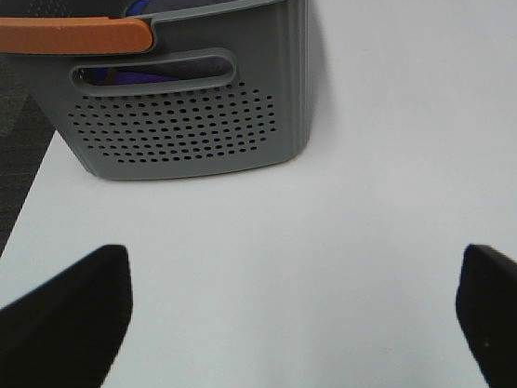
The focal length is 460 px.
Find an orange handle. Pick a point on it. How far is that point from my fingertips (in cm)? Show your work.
Where the fingertips would meet: pixel (295, 276), depth ≈ 12.1 cm
Orange handle: pixel (75, 36), depth ≈ 29.5 cm
Forward = object depth − fingertip depth = 29.5 − 12.1 = 17.4 cm
Right of the fingertips ≈ -14.0 cm
Down from the fingertips ≈ -10.7 cm
Distance = √(forward² + right² + down²) = √(17.4² + (-14.0)² + (-10.7)²) = 24.8 cm
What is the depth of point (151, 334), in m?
0.353
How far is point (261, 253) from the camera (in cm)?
39.0
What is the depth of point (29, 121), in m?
1.559
